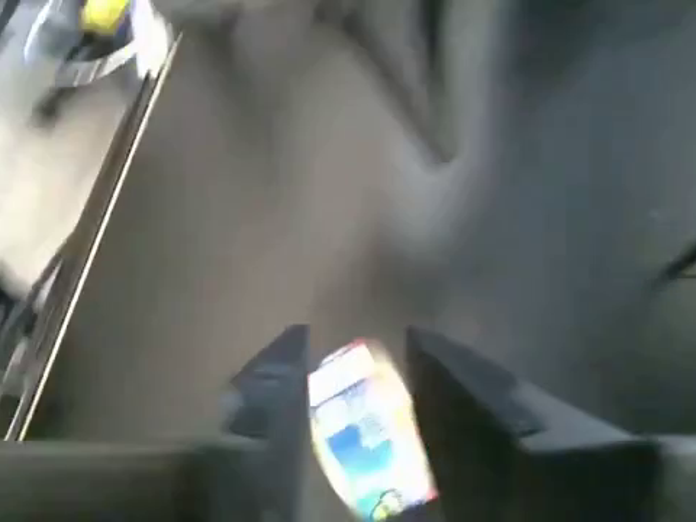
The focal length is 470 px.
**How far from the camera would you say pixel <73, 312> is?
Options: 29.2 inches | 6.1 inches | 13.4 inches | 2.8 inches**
13.4 inches

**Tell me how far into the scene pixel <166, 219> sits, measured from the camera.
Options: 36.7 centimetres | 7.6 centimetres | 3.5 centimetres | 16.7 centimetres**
36.7 centimetres

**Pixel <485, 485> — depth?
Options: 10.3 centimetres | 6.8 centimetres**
6.8 centimetres

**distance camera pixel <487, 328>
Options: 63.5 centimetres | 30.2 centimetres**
30.2 centimetres

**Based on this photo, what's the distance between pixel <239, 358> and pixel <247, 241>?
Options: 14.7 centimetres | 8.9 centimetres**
8.9 centimetres

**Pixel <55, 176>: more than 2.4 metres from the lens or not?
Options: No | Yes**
No

